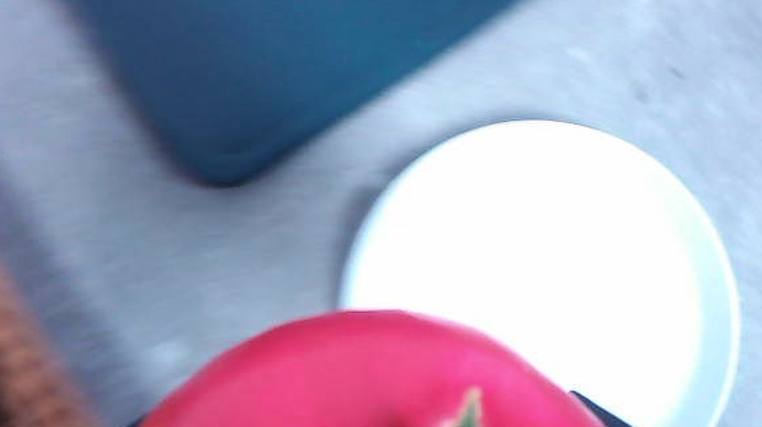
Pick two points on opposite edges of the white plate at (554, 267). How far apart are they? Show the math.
True span: about 18.2 cm
Edges: (392, 185), (739, 335)
Span in the image = sqrt((739 - 392)^2 + (335 - 185)^2) = 378 px
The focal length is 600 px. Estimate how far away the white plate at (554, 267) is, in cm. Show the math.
Depth = focal length * true span / span in the image = 600 * 18.2 / 378 = 28.9 cm
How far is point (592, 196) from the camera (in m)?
0.30
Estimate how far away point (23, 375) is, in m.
0.23
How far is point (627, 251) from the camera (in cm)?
30.5
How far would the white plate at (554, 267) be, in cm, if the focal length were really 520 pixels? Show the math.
Depth = focal length * true span / span in the image = 520 * 18.2 / 378 = 25.0 cm
